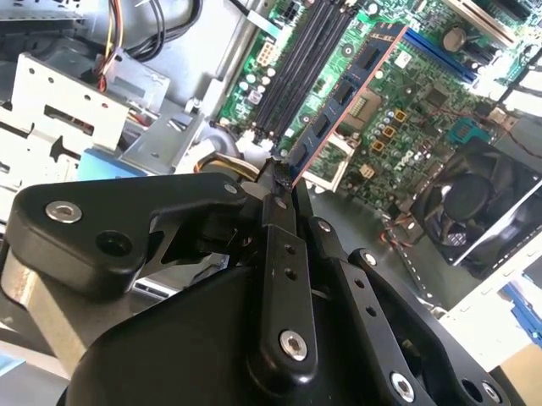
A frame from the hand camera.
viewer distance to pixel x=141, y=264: 0.070 m
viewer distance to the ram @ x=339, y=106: 0.149 m
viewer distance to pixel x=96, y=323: 0.063 m
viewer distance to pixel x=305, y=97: 0.332 m
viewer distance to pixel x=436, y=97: 0.339 m
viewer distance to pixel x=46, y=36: 0.248 m
